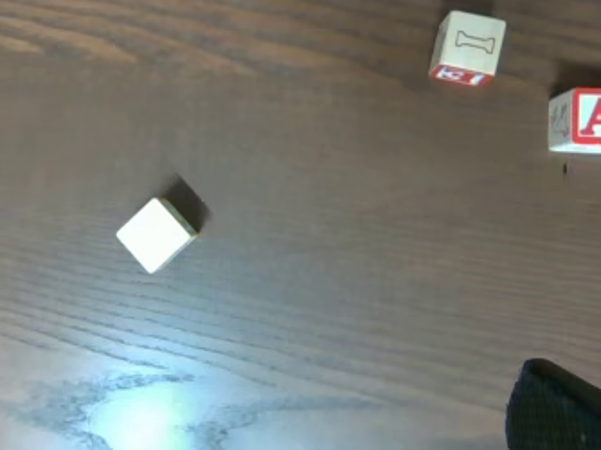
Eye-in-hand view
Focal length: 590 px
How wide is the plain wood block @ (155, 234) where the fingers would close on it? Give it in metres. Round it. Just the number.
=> 0.03
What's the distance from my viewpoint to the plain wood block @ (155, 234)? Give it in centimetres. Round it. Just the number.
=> 32
